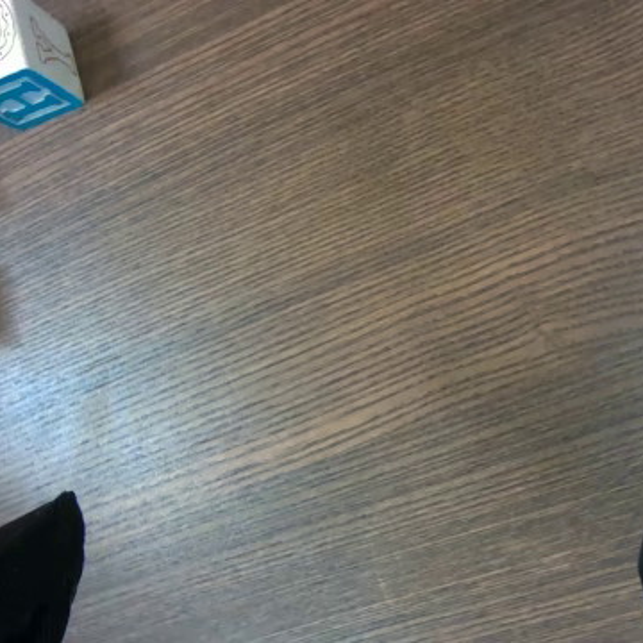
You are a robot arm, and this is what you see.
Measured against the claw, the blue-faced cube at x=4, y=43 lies left.
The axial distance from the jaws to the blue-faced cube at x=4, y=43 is 5 inches.
